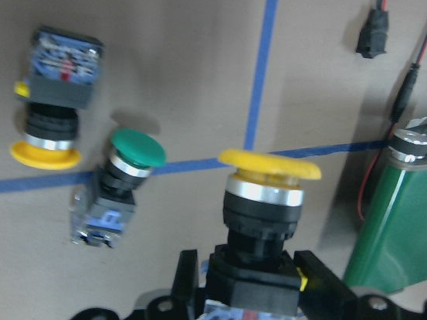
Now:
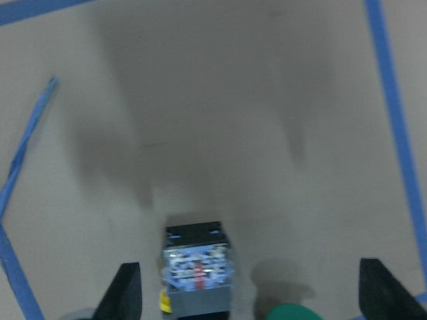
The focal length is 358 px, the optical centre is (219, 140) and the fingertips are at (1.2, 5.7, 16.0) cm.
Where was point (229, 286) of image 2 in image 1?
[92, 88]
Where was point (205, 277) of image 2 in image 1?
[72, 71]
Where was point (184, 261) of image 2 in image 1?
[56, 49]
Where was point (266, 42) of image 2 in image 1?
out of view
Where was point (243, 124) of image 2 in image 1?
out of view
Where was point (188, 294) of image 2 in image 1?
[50, 82]
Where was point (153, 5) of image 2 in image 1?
out of view
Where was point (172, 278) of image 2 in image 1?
[39, 61]
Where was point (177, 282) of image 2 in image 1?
[43, 67]
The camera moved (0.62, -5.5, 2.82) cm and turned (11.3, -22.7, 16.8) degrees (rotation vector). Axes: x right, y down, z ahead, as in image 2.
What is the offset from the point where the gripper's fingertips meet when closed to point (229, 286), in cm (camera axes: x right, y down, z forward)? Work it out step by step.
Match in image 1: (92, 88)
Lens distortion: small
With the camera's turn undone = (92, 88) rotated by (-11.3, 22.7, -16.8) degrees = (239, 176)
Parallax in y = 176 − 286 = -110 px
Pixels from centre = 176 − 140 = 36 px
Depth = (focal length × move down − pixels from centre × move ahead) ÷ parallax = (358 × (-5.5) − 36 × 2.82) ÷ (-110) = (-1969 − 101.52) ÷ (-110) = -2070.52 ÷ (-110) = 18.8 cm
Right of the camera = (x − centre x) × depth ÷ focal length = (229 − 219) × 18.8 ÷ 358 = 0.5 cm
Down from the camera = (y − centre y) × depth ÷ focal length = (286 − 140) × 18.8 ÷ 358 = 7.7 cm
Offset = (right, down, depth) − fingertips = (0.5, 7.7, 18.8) − (1.2, 5.7, 16.0) = (-0.7, 2.0, 2.8) cm
Between the fingers? no
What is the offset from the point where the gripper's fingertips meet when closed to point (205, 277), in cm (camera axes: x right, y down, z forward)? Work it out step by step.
Match in image 1: (72, 71)
Lens distortion: small
With the camera's turn undone = (72, 71) rotated by (-11.3, 22.7, -16.8) degrees = (218, 166)
Parallax in y = 166 − 277 = -111 px
Pixels from centre = 166 − 140 = 26 px
Depth = (focal length × move down − pixels from centre × move ahead) ÷ parallax = (358 × (-5.5) − 26 × 2.82) ÷ (-111) = (-1969 − 73.32) ÷ (-111) = -2042.32 ÷ (-111) = 18.4 cm
Right of the camera = (x − centre x) × depth ÷ focal length = (205 − 219) × 18.4 ÷ 358 = -0.7 cm
Down from the camera = (y − centre y) × depth ÷ focal length = (277 − 140) × 18.4 ÷ 358 = 7.0 cm
Offset = (right, down, depth) − fingertips = (-0.7, 7.0, 18.4) − (1.2, 5.7, 16.0) = (-1.9, 1.3, 2.4) cm
Between the fingers? no
